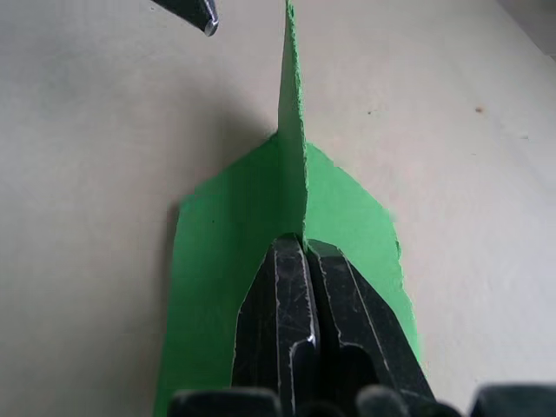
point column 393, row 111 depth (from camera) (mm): 159
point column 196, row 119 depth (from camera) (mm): 151
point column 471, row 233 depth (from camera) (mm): 136
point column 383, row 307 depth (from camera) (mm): 66
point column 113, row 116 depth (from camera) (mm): 147
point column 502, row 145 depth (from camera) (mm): 155
